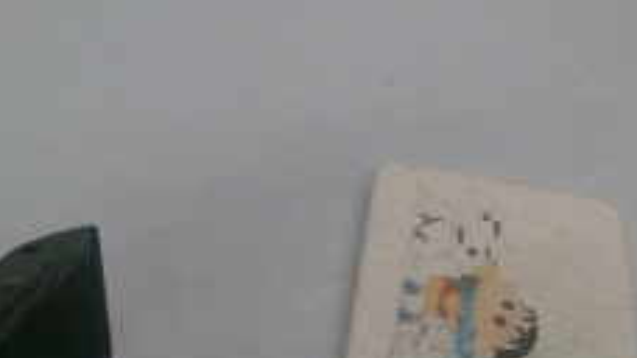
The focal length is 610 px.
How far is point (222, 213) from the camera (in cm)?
14.0
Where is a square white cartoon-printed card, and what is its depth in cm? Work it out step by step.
Position in the image: (495, 339)
Endpoints: (360, 278), (635, 327)
Size in pixels = √((635 − 360)² + (327 − 278)²) = 279 px
Actual size ≈ 5.8 cm
Distance = focal length × actual size / size in pixels = 610 × 5.8 / 279 = 12.7 cm
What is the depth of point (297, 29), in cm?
17.8
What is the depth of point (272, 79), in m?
0.17
